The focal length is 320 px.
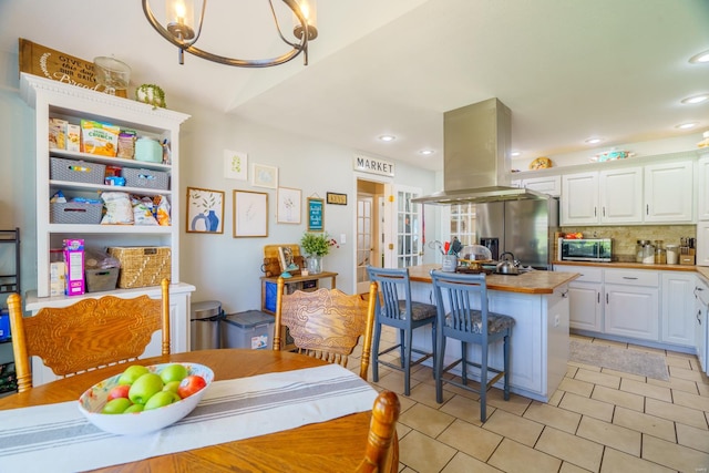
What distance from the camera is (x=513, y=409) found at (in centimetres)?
225

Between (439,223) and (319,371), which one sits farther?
(439,223)

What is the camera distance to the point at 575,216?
4129 millimetres

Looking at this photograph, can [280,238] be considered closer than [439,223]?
Yes

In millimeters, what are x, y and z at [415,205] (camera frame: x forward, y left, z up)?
(5500, -1060, 535)

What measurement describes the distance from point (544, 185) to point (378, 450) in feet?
15.6

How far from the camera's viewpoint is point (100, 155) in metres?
2.19

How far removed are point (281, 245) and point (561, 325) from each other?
274 cm

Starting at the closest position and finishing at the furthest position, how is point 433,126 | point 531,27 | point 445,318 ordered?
point 531,27 < point 445,318 < point 433,126

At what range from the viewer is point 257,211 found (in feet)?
11.1

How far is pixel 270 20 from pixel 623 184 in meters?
4.20

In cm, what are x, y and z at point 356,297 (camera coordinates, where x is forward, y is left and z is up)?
(144, -1, -28)

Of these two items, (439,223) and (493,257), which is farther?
(439,223)

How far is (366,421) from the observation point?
862mm

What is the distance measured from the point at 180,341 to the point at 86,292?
67 cm

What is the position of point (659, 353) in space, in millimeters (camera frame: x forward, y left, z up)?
(3289, -3147, -1211)

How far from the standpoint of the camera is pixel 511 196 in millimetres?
3023

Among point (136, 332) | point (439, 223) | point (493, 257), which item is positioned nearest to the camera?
point (136, 332)

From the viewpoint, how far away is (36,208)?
7.26 feet

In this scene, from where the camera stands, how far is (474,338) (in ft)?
7.06

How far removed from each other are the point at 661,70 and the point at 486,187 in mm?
1359

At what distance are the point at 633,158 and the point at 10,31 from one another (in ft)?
18.6

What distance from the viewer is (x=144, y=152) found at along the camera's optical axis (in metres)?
2.38
